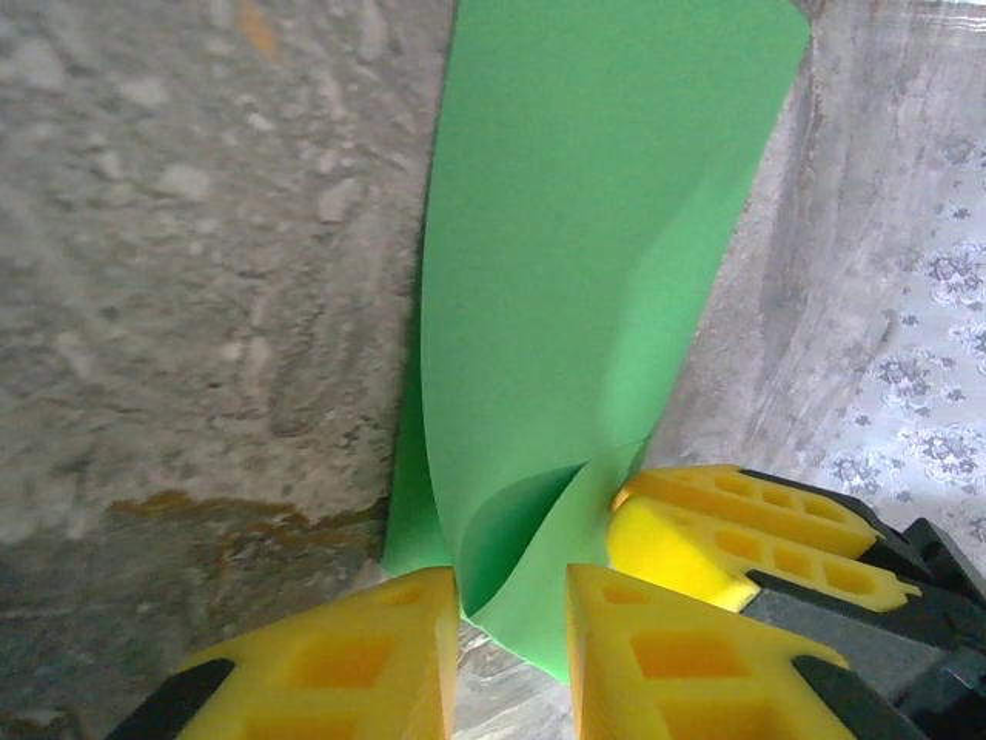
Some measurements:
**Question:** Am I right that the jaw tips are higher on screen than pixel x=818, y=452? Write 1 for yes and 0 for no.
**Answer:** 0

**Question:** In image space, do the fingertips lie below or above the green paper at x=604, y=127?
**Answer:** below

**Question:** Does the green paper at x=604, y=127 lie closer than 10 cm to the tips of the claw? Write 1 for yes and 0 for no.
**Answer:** 1

